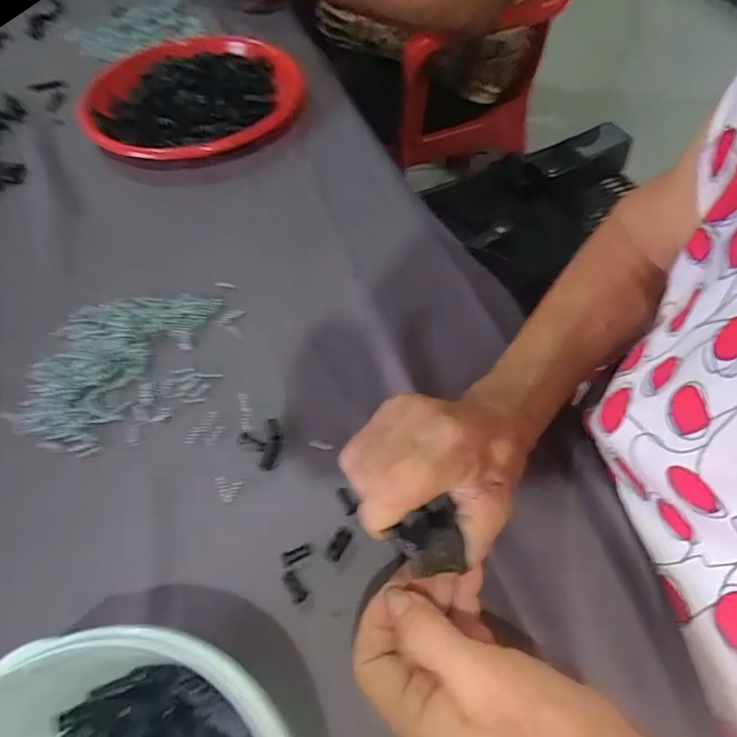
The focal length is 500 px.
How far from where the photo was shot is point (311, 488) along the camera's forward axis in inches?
12.24

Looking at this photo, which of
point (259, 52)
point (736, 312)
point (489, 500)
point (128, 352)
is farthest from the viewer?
point (259, 52)

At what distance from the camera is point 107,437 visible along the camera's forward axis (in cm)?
33.2

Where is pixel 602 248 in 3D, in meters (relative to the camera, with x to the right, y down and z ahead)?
(0.156, -0.080, 0.337)

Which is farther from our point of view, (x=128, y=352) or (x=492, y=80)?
(x=492, y=80)

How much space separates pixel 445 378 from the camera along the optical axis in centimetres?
37.1

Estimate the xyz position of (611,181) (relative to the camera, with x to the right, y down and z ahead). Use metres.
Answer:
(0.334, -0.257, 0.692)

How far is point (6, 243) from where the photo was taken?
497mm

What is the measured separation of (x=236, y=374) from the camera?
35.3cm

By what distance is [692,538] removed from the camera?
22.9 centimetres

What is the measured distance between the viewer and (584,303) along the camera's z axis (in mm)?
322

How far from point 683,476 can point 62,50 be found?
753 millimetres

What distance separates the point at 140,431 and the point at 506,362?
0.798 ft

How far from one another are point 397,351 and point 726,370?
215mm

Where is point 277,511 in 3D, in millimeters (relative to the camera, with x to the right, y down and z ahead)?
(-56, 88, 310)

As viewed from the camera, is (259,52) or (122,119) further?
(259,52)

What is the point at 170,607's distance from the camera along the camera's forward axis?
0.899ft

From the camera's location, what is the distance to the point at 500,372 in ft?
1.03

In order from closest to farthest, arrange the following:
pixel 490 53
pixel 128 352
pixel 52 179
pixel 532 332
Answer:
pixel 532 332
pixel 128 352
pixel 52 179
pixel 490 53

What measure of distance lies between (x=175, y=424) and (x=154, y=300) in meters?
0.11

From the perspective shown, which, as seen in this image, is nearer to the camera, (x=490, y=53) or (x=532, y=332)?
(x=532, y=332)

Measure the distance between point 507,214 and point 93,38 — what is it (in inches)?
20.93

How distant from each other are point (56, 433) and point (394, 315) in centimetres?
24.7
